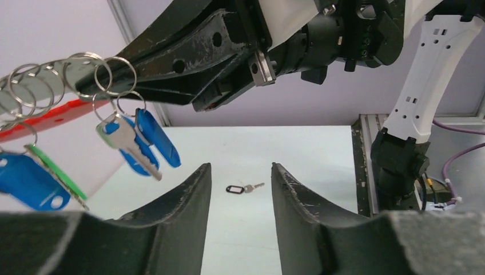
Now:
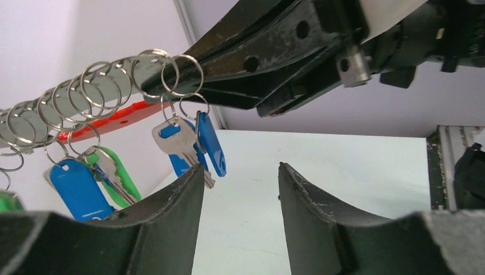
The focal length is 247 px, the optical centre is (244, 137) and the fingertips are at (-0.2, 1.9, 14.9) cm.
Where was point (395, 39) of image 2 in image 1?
[303, 45]
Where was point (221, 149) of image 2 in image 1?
[171, 143]
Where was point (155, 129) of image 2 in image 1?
[99, 126]
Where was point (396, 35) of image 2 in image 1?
[304, 42]
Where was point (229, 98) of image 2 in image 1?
[165, 96]
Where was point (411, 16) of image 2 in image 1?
[313, 27]
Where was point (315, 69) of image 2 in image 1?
[235, 70]
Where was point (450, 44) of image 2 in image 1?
[348, 49]
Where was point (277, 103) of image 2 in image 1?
[208, 100]
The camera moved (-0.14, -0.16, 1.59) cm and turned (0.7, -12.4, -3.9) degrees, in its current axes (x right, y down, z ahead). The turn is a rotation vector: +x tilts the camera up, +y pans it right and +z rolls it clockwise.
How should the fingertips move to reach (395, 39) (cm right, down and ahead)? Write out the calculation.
Same point in image 1: (303, 45)
Lens distortion: too large to triangulate
Estimated depth: about 15.8 cm
Right of the camera = (x - centre x) * depth / focal length = (395 - 244) * 15.8 / 247 = 9.7 cm
Down from the camera = (y - centre y) * depth / focal length = (39 - 137) * 15.8 / 247 = -6.3 cm
From the fingertips = (right, down, depth) - fingertips = (9.7, -6.3, 15.8) - (-0.2, 1.9, 14.9) = (9.9, -8.2, 0.9) cm
Between the fingers? no
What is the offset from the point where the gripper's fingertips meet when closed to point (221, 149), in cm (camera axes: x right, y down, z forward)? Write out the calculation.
Same point in image 1: (171, 143)
Lens distortion: small
With the camera's turn undone = (171, 143) rotated by (-0.7, 12.4, 3.9) degrees = (226, 143)
Disparity in y = 143 - 149 = -6 px, too small to triangulate
Estimated depth: about 16.4 cm
Right of the camera = (x - centre x) * depth / focal length = (221 - 244) * 16.4 / 247 = -1.5 cm
Down from the camera = (y - centre y) * depth / focal length = (149 - 137) * 16.4 / 247 = 0.8 cm
From the fingertips = (right, down, depth) - fingertips = (-1.5, 0.8, 16.4) - (-0.2, 1.9, 14.9) = (-1.3, -1.1, 1.5) cm
Between the fingers? no
